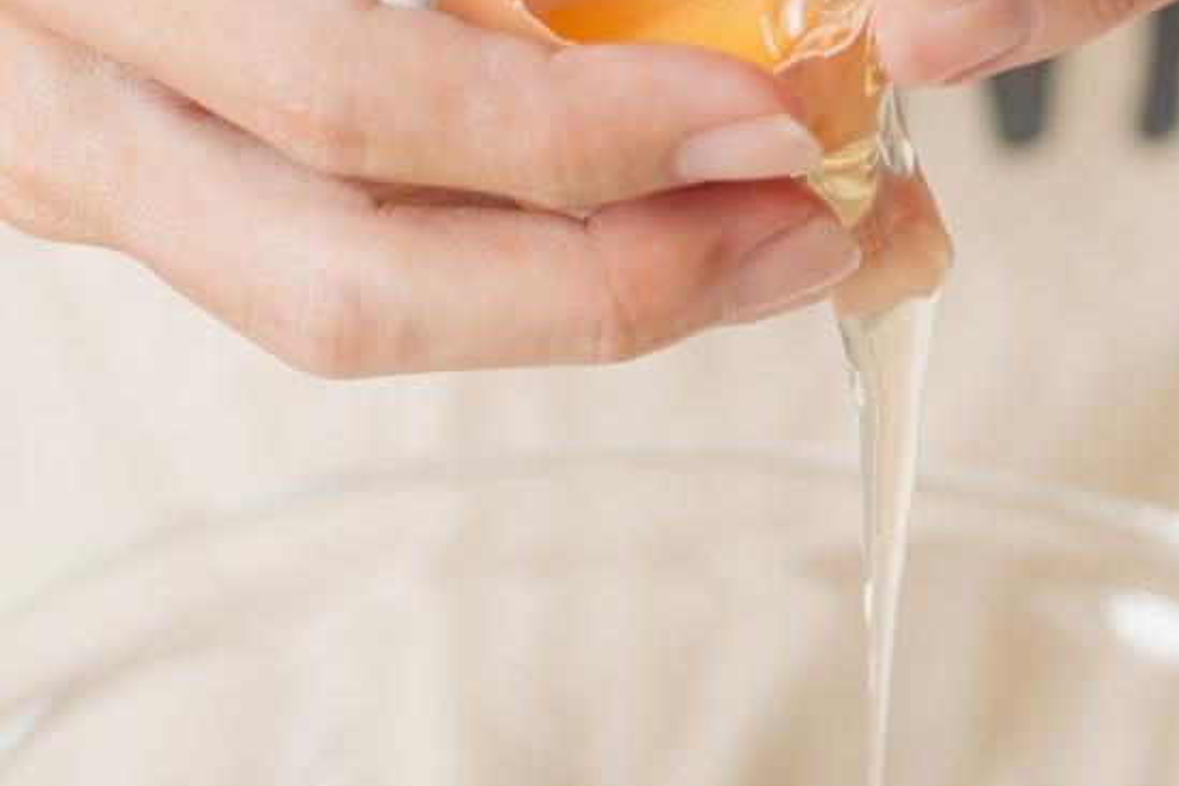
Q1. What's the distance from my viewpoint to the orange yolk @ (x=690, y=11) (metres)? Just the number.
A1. 0.417

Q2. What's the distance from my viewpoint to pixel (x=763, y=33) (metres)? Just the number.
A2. 0.408

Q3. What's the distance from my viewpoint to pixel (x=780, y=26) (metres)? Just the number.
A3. 0.409

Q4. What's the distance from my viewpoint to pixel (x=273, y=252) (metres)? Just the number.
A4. 0.416

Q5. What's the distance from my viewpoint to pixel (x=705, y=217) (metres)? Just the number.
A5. 0.409

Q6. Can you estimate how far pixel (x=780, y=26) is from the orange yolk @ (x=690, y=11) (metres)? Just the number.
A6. 0.013

